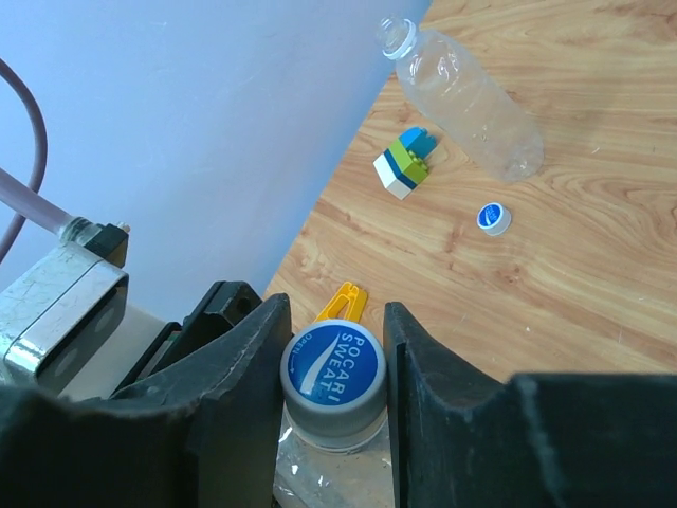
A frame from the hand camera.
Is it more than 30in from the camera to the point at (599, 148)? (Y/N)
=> N
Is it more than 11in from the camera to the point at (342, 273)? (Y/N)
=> Y
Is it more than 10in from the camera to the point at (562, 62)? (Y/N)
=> Y
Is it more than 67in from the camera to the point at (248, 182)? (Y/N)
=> N
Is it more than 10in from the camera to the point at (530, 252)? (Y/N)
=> Y
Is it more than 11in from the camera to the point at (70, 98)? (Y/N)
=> Y
